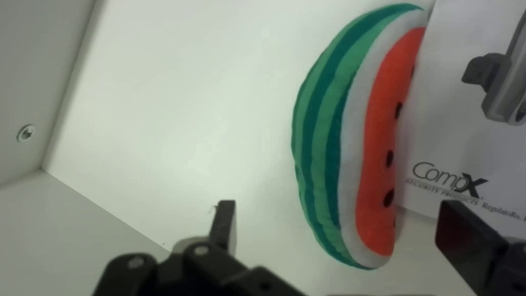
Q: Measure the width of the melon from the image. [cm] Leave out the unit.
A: 5
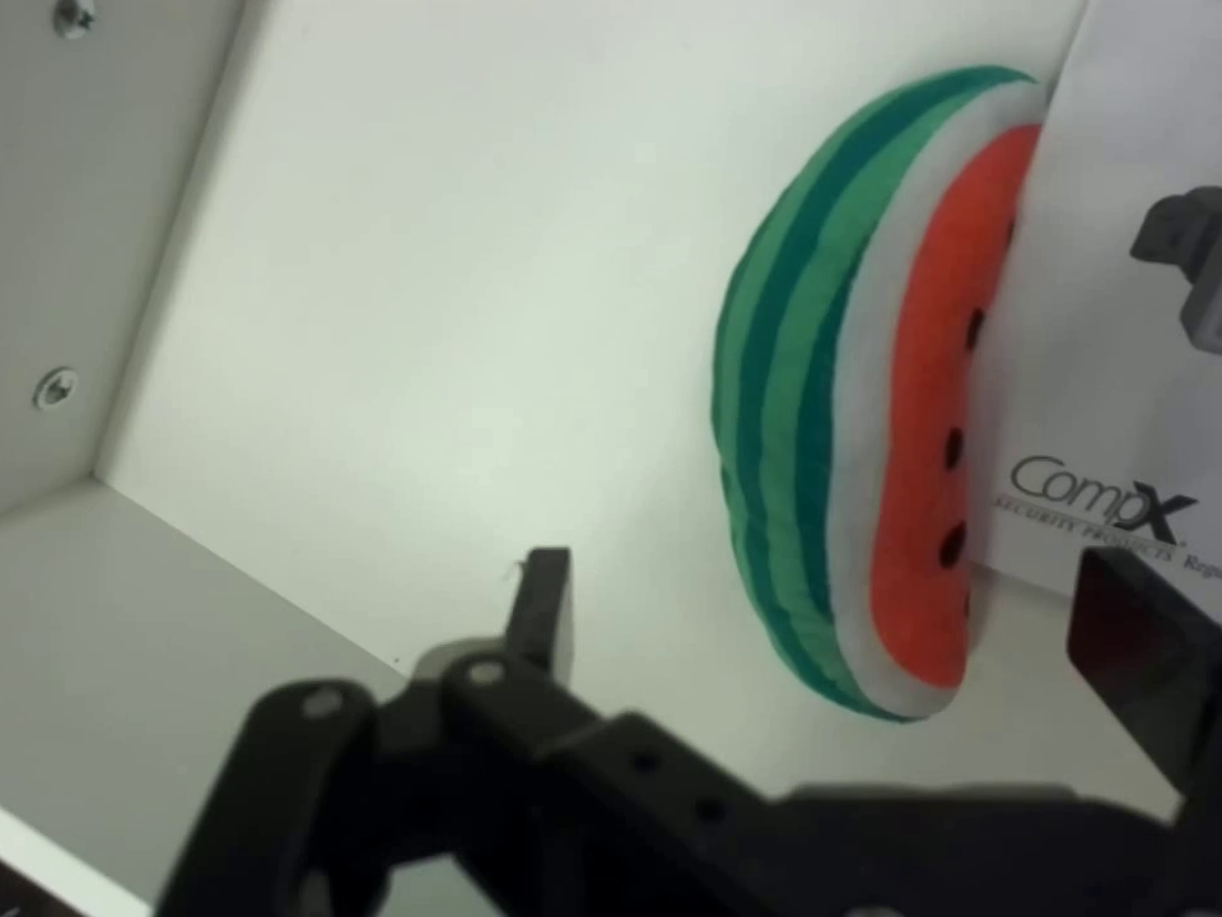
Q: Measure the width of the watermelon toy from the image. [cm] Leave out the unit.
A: 5
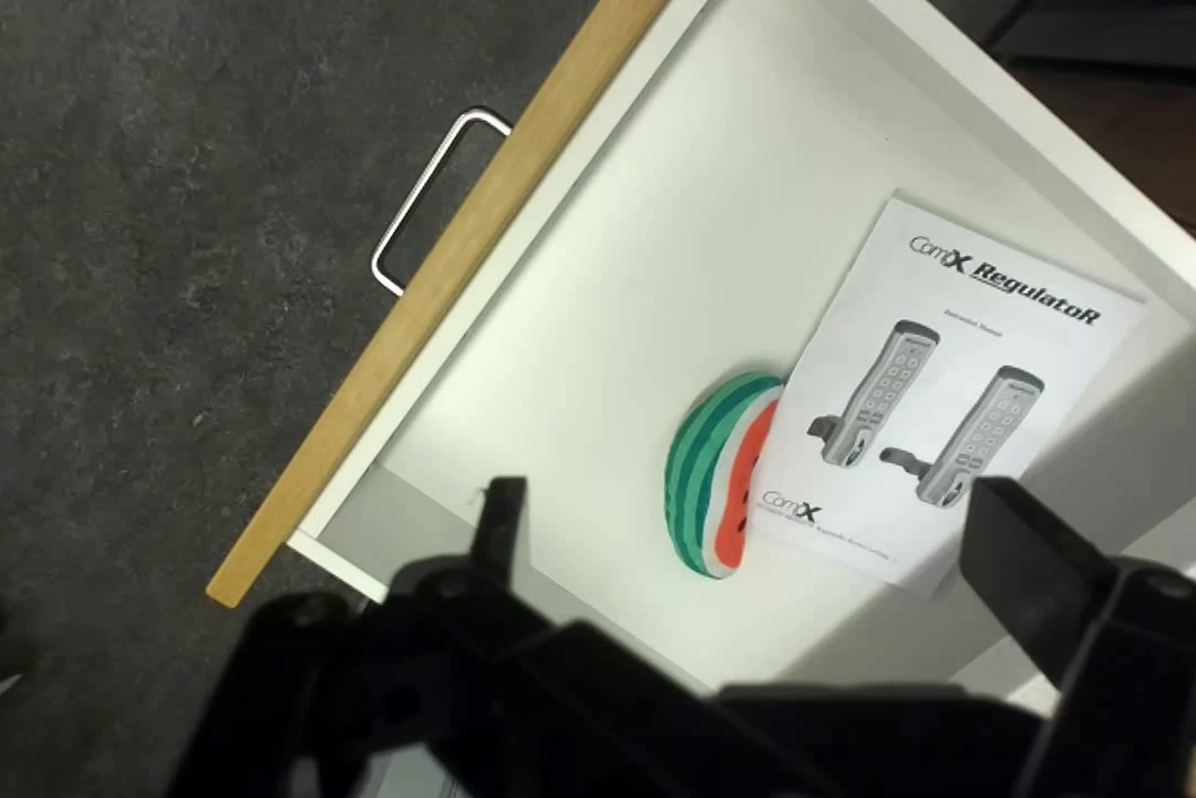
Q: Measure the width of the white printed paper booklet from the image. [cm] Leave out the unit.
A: 15
